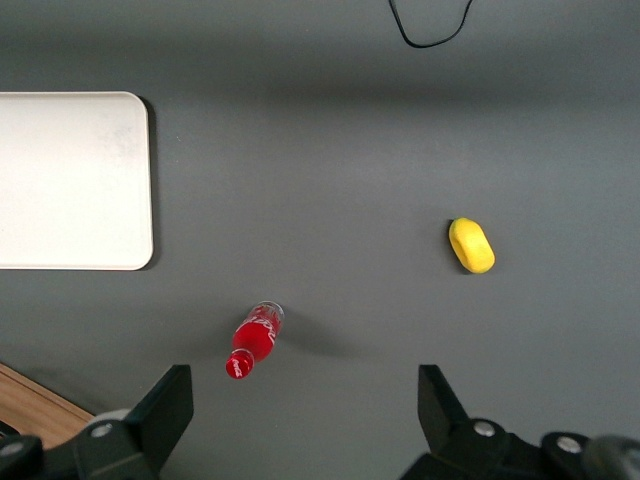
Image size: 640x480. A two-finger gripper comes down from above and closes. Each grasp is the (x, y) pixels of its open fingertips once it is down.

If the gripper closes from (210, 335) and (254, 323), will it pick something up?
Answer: No

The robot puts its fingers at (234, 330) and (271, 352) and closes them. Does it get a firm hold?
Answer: No

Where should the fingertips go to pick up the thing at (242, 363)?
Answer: [[226, 346], [262, 366]]

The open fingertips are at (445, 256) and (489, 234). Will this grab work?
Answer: Yes

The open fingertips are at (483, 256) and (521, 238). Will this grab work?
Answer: No

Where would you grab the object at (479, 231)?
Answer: [[448, 254], [486, 236]]

